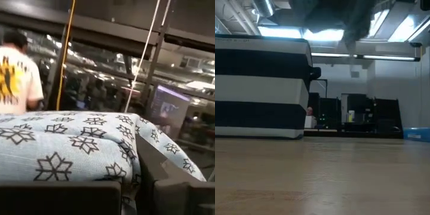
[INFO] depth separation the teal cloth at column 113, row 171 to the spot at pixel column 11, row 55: 128.4 cm.
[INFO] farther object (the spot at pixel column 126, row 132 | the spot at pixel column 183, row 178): The spot at pixel column 126, row 132.
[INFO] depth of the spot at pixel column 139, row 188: 7.4 cm.
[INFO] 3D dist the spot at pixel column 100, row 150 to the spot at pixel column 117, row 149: 0.8 cm.
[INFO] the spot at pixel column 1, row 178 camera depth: 6.1 cm.
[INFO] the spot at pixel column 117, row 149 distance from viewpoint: 7.7 cm.
